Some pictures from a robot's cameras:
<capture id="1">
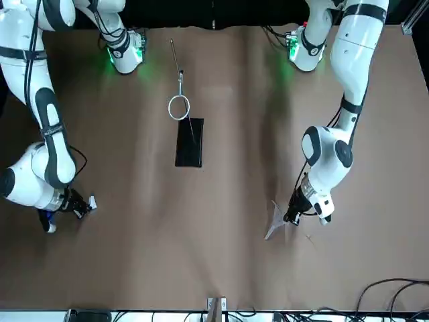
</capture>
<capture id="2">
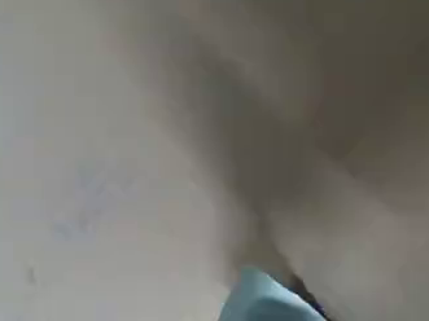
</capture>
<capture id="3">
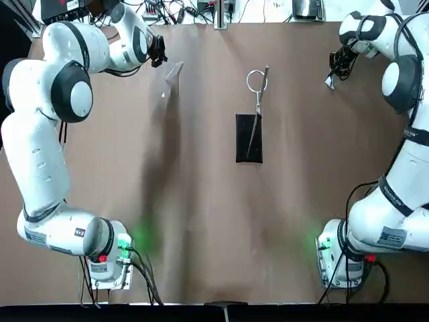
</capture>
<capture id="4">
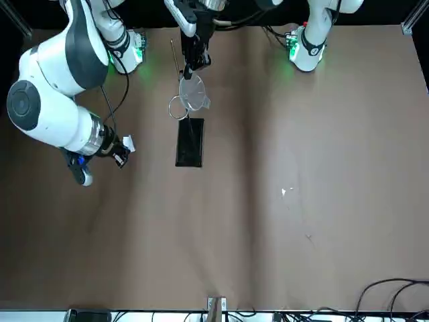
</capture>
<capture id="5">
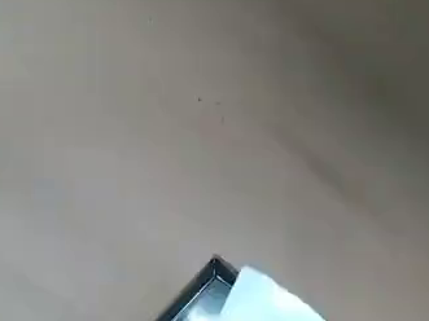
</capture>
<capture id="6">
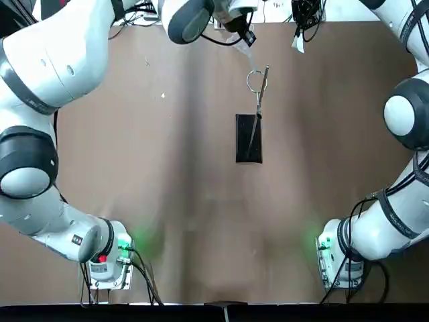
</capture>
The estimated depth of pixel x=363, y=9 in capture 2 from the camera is 0.15 m.
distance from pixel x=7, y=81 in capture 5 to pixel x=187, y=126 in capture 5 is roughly 0.17 m
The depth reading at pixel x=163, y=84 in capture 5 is 0.47 m.
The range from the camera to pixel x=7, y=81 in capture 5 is 0.47 m.
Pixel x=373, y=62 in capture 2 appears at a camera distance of 0.15 m.
